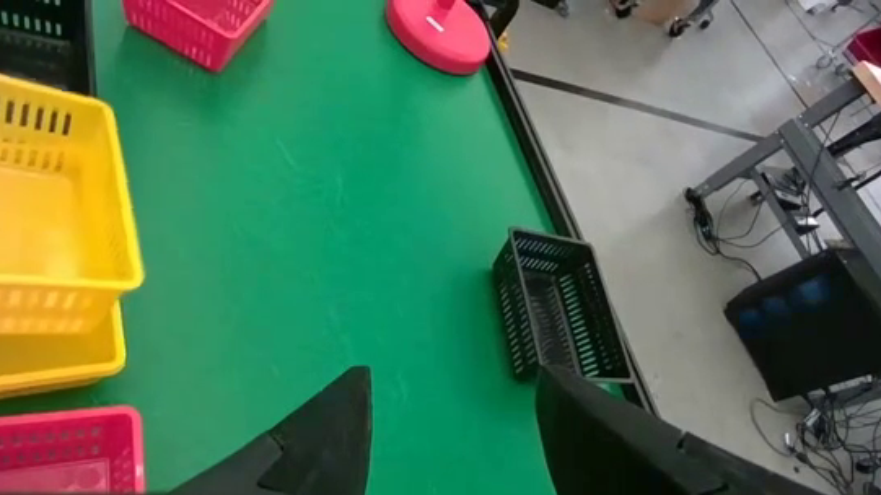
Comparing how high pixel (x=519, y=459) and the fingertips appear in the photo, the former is lower.
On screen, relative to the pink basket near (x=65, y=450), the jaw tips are higher.
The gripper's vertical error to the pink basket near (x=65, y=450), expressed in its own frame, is 12.9 centimeters down.
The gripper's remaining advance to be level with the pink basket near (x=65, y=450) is 14.5 centimeters.
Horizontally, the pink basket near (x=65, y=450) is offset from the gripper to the left.
